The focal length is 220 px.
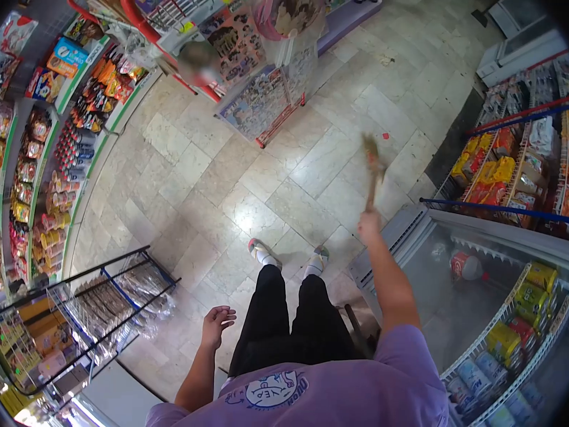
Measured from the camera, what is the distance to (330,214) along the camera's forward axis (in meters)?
1.22

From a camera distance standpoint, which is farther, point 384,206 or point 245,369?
point 384,206

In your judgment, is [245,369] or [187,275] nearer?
[245,369]

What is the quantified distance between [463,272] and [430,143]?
81.9 cm

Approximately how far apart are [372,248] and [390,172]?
811 mm

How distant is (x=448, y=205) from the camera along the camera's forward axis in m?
0.90

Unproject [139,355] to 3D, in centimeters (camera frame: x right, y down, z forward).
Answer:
(-141.2, 138.2, 144.3)

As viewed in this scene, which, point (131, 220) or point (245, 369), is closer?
point (245, 369)

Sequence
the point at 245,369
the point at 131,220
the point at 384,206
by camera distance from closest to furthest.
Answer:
1. the point at 245,369
2. the point at 384,206
3. the point at 131,220

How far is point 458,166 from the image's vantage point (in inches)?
38.83

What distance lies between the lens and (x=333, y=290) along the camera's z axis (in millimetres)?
1283

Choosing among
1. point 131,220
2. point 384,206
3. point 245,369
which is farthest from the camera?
point 131,220

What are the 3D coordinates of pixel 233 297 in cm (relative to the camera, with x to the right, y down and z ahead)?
(-32.4, 53.5, 130.8)

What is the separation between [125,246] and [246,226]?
1.01 meters

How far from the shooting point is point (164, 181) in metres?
1.25

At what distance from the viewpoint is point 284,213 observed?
1229mm

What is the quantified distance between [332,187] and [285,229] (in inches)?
13.93

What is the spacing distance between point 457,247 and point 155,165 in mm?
1795

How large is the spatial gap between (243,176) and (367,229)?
2.765 feet

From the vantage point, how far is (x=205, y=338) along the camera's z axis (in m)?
0.46

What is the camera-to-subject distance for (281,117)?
1022mm

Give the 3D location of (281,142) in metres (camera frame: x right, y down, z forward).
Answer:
(-0.015, -0.398, 1.189)

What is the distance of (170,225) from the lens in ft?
4.16
